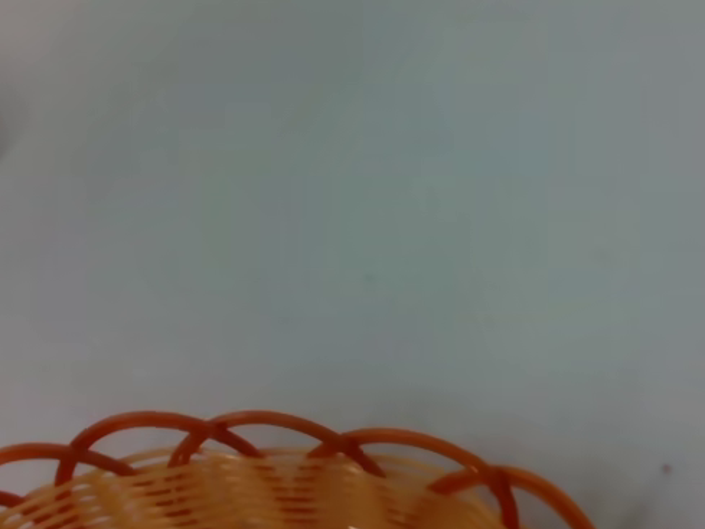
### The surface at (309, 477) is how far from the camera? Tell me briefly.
Roughly 8.2 inches from the viewpoint.

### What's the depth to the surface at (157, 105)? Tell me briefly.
Maybe 11.4 inches.

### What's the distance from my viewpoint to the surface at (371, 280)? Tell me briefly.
About 10.0 inches.

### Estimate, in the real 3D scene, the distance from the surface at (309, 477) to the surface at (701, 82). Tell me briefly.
Close to 6.4 inches.

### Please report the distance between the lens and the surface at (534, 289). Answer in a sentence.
It's about 9.7 inches away.

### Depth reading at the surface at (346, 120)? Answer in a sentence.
That's 10.9 inches.

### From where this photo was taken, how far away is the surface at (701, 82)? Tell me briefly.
Roughly 10.2 inches from the viewpoint.

